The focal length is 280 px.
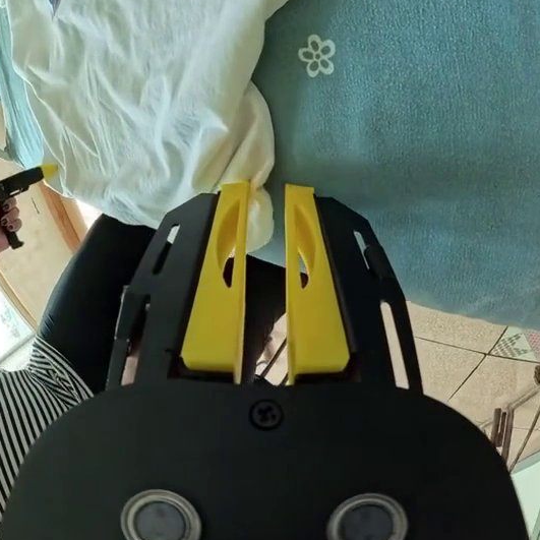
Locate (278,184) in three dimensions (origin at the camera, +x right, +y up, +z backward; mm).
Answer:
(6, 58, -189)

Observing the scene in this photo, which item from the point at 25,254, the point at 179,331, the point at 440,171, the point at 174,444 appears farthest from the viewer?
the point at 25,254

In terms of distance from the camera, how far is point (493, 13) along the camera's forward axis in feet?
0.215

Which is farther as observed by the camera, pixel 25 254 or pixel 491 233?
pixel 25 254

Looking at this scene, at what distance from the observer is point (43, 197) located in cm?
234.1

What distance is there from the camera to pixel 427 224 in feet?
0.495

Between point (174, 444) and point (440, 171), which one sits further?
point (440, 171)

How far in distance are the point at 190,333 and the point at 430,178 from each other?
13.8cm

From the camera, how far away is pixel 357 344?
69mm

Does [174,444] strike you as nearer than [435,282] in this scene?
Yes

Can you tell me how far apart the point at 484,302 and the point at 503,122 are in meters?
0.115

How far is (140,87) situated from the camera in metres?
0.197

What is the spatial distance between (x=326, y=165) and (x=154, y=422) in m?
0.157

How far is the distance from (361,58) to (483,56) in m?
0.062

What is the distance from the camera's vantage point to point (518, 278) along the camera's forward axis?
135 mm

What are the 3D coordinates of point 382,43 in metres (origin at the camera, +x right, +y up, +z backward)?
(0.057, 0.105, -0.101)

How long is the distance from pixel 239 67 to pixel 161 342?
145 mm

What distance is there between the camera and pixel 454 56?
89 mm

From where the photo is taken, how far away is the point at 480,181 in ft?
0.390

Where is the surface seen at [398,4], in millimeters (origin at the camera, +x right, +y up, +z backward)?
(62, 118, -85)

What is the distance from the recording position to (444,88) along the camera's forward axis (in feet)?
0.332

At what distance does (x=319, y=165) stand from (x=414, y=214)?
0.212ft

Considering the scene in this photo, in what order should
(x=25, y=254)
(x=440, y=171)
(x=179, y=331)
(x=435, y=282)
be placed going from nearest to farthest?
1. (x=179, y=331)
2. (x=440, y=171)
3. (x=435, y=282)
4. (x=25, y=254)
